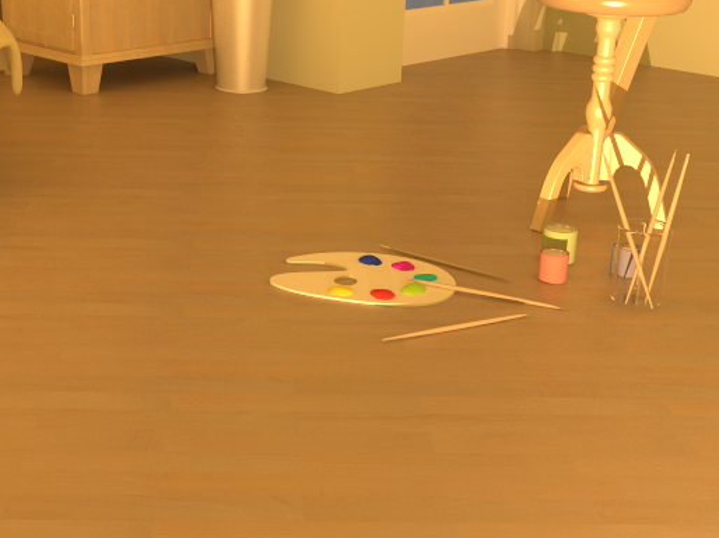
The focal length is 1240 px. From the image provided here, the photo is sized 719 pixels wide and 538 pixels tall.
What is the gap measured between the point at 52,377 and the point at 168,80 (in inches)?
98.1

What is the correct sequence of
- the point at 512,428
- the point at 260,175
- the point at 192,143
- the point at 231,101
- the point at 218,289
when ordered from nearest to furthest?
the point at 512,428 → the point at 218,289 → the point at 260,175 → the point at 192,143 → the point at 231,101

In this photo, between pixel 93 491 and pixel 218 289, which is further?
pixel 218 289

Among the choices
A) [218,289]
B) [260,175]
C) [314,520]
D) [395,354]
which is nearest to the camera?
[314,520]

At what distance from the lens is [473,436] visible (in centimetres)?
190

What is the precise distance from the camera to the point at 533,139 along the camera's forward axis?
12.3 ft

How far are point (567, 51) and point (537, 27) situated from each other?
16 centimetres

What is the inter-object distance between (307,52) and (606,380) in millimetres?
2458

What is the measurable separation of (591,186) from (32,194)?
1.34 metres

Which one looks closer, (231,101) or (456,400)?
(456,400)

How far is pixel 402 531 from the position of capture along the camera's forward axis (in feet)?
5.34

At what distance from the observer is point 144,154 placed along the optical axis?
3.39 m

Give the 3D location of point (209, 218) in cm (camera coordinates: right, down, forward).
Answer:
(-35, -12, 287)

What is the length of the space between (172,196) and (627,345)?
4.09 ft

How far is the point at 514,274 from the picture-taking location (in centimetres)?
260

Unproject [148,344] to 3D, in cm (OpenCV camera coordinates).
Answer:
(-37, 13, 216)

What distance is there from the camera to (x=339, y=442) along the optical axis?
6.09 ft

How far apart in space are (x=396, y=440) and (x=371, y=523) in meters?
0.24

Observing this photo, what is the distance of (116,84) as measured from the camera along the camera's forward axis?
4.25m

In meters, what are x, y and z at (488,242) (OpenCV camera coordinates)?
(0.29, -0.06, 2.79)

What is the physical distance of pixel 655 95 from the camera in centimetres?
445

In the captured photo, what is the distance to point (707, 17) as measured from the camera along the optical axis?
190 inches
